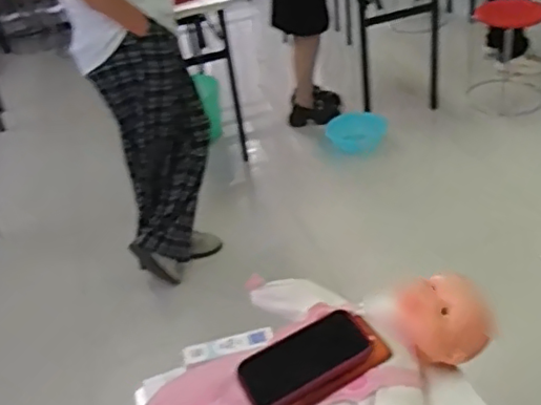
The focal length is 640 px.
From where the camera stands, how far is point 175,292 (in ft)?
7.269

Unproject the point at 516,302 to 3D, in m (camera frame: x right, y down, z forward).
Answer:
(0.994, 0.402, 2.542)

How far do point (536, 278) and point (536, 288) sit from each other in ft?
0.130

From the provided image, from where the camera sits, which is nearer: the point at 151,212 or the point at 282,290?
the point at 282,290

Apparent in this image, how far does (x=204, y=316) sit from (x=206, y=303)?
0.042 m

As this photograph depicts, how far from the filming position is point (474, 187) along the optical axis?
7.900ft

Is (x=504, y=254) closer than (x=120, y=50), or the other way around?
(x=120, y=50)

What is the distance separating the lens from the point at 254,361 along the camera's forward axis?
31.29 inches

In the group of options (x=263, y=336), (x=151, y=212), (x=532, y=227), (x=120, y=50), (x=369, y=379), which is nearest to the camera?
(x=369, y=379)

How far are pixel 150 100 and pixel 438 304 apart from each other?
1181 mm

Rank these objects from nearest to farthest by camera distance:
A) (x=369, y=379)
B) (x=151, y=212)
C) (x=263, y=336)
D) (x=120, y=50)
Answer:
1. (x=369, y=379)
2. (x=263, y=336)
3. (x=120, y=50)
4. (x=151, y=212)

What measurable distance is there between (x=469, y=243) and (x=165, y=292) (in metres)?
1.174

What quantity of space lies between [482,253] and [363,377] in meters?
1.868

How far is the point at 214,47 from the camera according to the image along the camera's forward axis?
2627 millimetres

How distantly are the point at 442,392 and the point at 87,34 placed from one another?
1.354 meters

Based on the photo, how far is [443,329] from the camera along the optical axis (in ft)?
2.591

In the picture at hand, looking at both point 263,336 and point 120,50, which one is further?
point 120,50

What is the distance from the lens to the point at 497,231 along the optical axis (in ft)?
8.083

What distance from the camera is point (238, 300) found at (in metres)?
2.199

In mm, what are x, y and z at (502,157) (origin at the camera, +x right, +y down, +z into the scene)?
(884, -170, 2367)

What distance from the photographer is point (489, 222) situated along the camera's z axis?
2.451 m

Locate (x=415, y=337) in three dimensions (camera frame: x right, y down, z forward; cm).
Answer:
(18.3, 16.9, 80.1)

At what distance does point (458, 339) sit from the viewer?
0.794m
